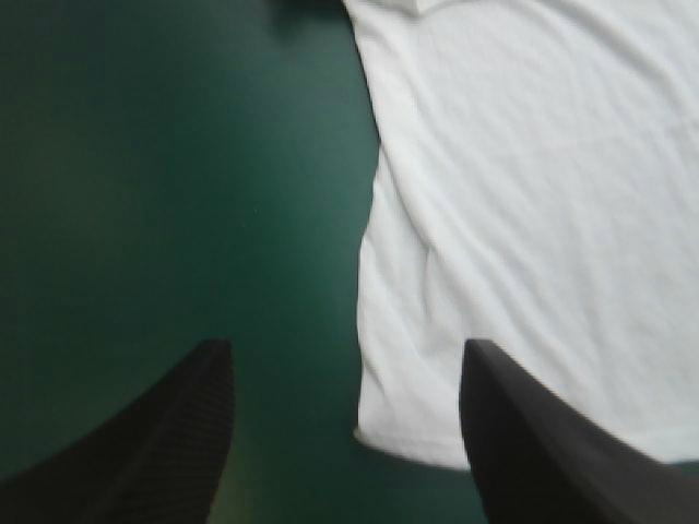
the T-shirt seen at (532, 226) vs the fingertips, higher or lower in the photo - Higher.
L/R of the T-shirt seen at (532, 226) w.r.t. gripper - Right.
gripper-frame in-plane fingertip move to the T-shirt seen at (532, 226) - Right: 12.4 cm, down: 5.0 cm.
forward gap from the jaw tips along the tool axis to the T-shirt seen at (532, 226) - 23.5 cm.
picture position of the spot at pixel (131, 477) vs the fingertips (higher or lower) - Lower.
